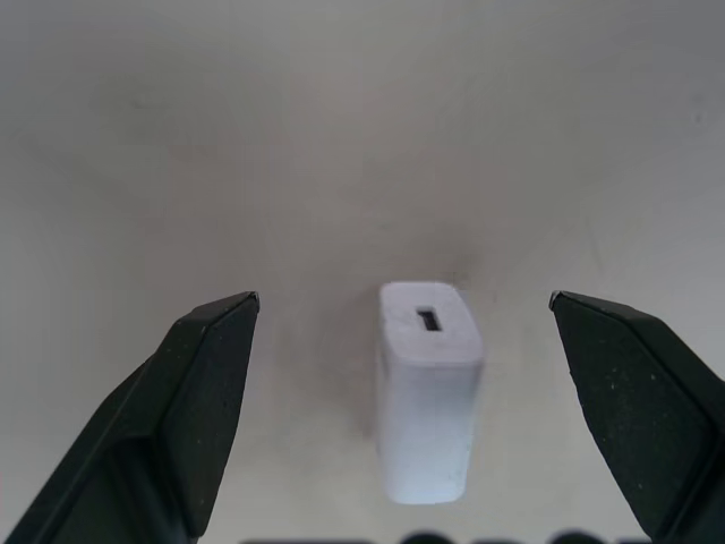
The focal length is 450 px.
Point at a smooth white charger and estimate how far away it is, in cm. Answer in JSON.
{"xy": [426, 392], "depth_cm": 9.5}
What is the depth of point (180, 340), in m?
0.07
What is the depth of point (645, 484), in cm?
7.1
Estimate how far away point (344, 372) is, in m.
0.13
